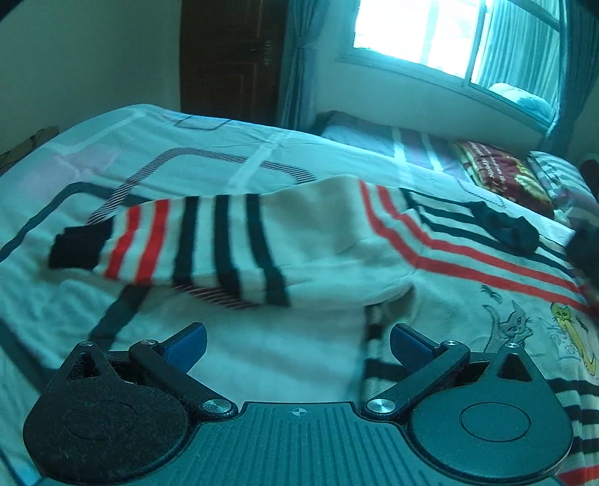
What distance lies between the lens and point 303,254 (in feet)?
0.864

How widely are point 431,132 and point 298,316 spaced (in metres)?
1.902

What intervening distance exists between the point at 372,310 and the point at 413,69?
185.3 centimetres

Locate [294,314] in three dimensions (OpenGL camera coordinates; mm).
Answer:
(-4, -44, -230)

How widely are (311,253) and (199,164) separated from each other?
0.801 feet

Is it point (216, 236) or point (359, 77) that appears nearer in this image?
point (216, 236)

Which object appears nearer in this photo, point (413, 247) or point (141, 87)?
point (413, 247)

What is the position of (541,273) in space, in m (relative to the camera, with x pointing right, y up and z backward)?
(0.360, -0.018, -0.303)

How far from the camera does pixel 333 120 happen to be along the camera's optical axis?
1523 millimetres

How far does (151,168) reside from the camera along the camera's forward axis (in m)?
0.367

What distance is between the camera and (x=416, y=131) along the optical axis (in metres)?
1.638

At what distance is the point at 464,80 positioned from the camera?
53.07 inches

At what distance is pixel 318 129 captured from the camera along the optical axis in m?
1.688

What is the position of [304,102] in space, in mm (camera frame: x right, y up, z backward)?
(35, 1007, -1576)

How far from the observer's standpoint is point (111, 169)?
1.167ft

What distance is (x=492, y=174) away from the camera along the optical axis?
1083mm

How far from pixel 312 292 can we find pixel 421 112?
73.09 inches

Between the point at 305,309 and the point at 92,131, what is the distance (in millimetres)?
567

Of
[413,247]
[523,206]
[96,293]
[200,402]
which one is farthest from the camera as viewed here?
[523,206]

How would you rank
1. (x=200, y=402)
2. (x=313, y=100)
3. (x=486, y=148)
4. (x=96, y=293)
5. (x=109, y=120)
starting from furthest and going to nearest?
(x=313, y=100)
(x=486, y=148)
(x=109, y=120)
(x=96, y=293)
(x=200, y=402)

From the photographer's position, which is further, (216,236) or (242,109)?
(242,109)

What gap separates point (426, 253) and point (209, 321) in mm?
232

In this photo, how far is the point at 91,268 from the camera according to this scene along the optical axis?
0.733 feet
